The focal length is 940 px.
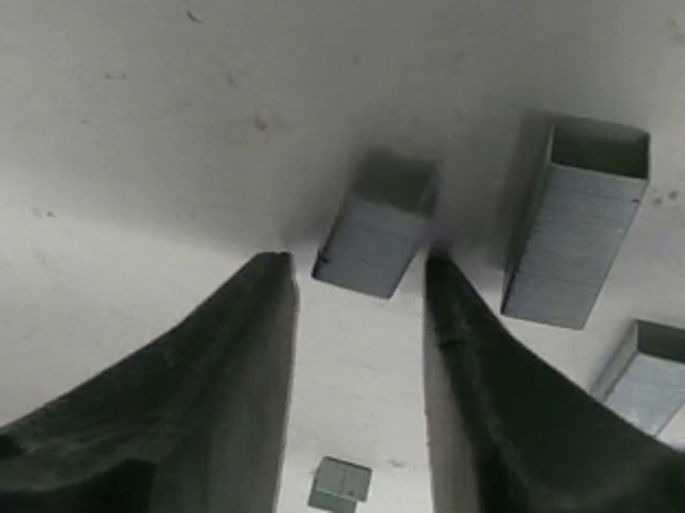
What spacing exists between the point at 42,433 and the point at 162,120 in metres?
0.061

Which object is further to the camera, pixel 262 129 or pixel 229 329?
pixel 262 129

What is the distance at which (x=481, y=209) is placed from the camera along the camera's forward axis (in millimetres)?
133

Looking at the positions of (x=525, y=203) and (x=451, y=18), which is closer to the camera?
(x=451, y=18)

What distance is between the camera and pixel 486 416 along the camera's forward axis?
0.084m

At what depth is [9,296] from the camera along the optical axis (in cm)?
18.6

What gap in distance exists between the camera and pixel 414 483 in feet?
0.722

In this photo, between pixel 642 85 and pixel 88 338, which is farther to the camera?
pixel 88 338

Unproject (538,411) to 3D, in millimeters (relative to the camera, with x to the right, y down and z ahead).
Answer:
(18, 14, 86)

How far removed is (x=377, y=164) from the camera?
0.130m

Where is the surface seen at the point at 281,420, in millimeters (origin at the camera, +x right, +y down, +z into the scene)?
(-8, 22, 131)

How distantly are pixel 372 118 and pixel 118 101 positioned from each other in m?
0.036

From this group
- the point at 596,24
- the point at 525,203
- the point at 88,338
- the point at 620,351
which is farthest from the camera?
the point at 88,338

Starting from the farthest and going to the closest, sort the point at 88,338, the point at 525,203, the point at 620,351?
the point at 88,338 > the point at 620,351 > the point at 525,203

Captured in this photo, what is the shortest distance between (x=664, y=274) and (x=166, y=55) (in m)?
0.078

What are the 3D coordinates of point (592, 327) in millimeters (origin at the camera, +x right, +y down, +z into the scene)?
(41, 11, 152)

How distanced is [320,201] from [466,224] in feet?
0.072

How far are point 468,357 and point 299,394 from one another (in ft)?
0.323

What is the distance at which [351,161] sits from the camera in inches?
5.16

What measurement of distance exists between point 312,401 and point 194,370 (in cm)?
10.1

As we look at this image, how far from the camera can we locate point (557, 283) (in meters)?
0.131

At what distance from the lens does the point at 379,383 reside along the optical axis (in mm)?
184

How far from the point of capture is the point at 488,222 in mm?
135
